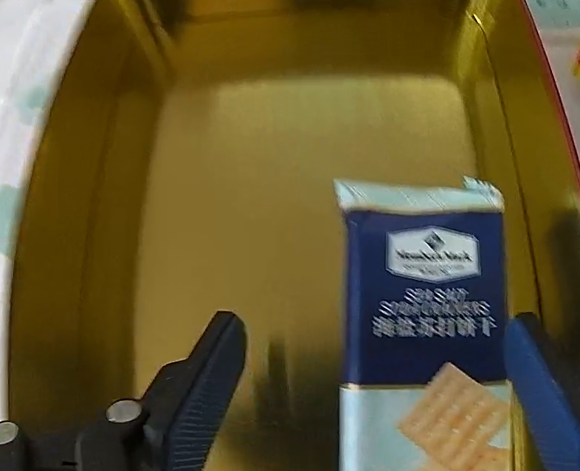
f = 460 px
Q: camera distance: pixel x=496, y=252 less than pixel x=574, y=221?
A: no
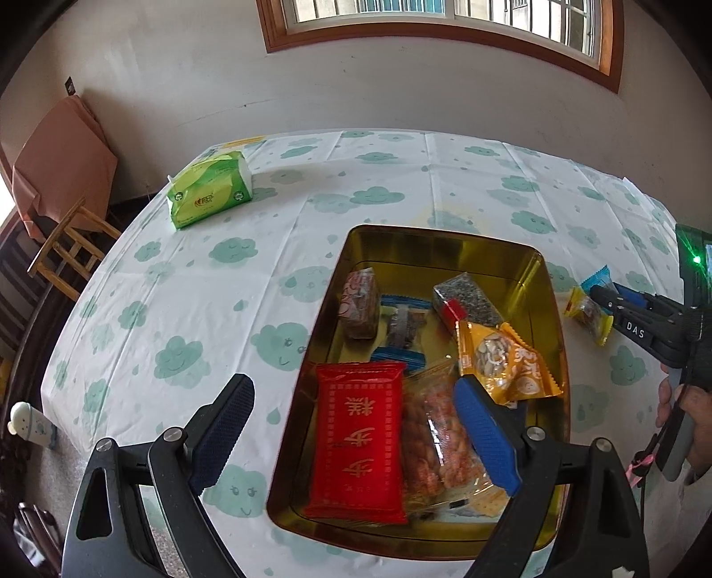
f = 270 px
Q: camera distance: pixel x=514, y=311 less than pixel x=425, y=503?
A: no
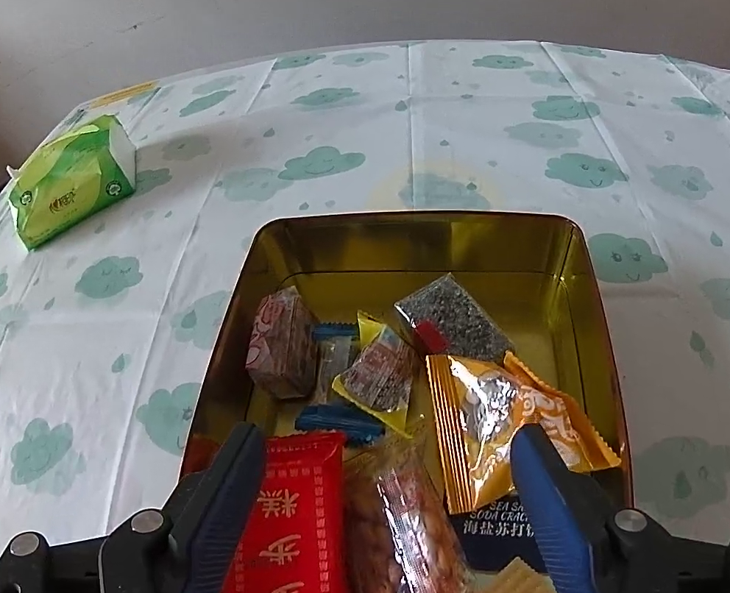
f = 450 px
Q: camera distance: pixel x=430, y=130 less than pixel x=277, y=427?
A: no
